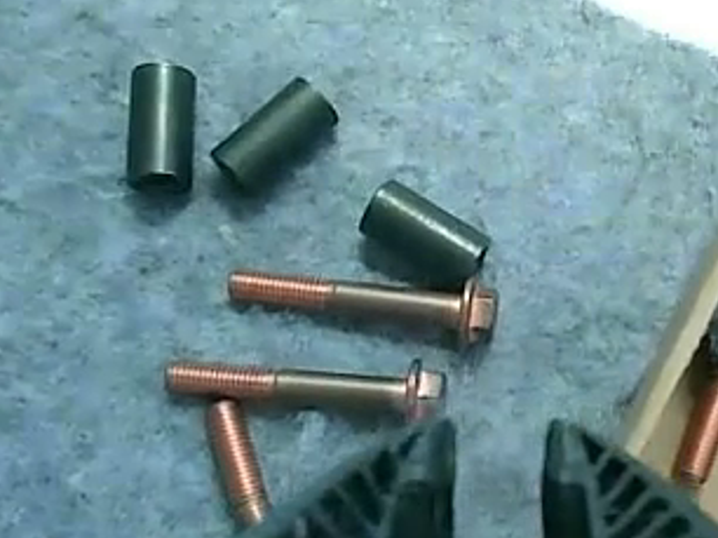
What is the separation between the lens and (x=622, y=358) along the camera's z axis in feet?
0.962

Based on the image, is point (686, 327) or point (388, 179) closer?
point (686, 327)

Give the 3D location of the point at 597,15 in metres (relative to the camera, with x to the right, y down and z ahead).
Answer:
(0.074, -0.080, 0.326)

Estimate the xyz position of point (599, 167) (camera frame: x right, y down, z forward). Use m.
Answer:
(0.072, -0.030, 0.311)

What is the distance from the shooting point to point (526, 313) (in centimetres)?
29.9

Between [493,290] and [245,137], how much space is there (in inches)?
3.21

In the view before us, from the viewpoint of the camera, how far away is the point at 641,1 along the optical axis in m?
0.327

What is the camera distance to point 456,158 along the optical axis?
12.39 inches

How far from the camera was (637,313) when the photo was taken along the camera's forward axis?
297mm

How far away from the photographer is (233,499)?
0.935 feet

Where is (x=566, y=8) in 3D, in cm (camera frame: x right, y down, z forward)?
(6.5, -8.2, 32.8)

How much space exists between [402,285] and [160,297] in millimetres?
67

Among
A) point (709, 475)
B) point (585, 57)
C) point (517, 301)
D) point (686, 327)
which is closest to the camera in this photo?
point (686, 327)

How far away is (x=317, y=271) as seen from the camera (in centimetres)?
30.8

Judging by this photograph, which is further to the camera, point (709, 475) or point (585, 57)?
point (585, 57)

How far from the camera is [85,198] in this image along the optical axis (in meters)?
0.318

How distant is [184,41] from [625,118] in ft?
0.444

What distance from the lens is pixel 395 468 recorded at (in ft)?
0.387

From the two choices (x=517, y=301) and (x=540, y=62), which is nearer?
(x=517, y=301)

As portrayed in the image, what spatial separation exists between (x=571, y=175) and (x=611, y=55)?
0.043m

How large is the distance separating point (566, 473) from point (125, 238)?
0.220 m

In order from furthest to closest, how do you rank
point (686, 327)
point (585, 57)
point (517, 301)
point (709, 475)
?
point (585, 57)
point (517, 301)
point (709, 475)
point (686, 327)

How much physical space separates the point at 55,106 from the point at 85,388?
85 millimetres
